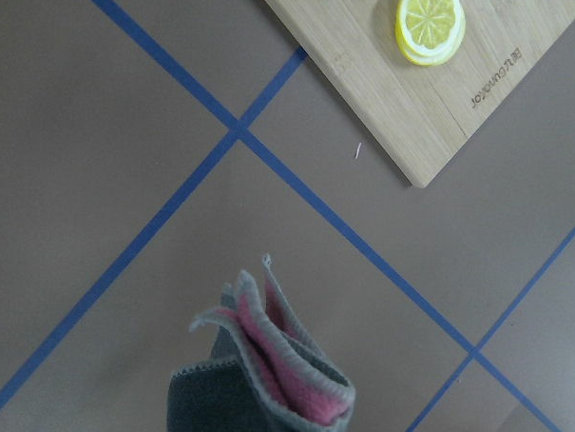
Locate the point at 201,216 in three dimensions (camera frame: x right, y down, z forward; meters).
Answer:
(-0.070, 0.000, 0.359)

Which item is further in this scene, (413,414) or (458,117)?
(413,414)

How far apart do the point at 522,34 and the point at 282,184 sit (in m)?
0.266

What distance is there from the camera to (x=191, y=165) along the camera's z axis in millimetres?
344

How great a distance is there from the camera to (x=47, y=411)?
35.3cm

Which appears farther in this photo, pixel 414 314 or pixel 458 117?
pixel 414 314

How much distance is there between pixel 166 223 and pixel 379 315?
24.0 centimetres

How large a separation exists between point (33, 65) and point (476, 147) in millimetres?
390

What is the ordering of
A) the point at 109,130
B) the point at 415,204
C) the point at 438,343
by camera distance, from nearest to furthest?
the point at 109,130
the point at 415,204
the point at 438,343

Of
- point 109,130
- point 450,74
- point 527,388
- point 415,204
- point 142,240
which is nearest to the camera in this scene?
point 109,130

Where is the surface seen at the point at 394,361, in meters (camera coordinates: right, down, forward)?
(0.117, 0.158, 0.482)

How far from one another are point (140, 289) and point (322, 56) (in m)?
0.235

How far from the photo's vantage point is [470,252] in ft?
1.579

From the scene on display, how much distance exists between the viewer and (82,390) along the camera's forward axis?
1.180 feet

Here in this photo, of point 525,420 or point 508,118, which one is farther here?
point 525,420

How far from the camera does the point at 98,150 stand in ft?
1.040

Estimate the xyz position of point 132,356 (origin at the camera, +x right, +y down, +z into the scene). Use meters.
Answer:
(-0.130, 0.118, 0.368)

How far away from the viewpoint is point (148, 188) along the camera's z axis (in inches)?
13.28

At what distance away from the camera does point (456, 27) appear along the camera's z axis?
14.21 inches

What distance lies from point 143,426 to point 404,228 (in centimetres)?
30.4

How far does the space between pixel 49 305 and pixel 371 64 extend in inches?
12.41

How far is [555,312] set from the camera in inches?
22.25

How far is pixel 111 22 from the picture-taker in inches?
11.77
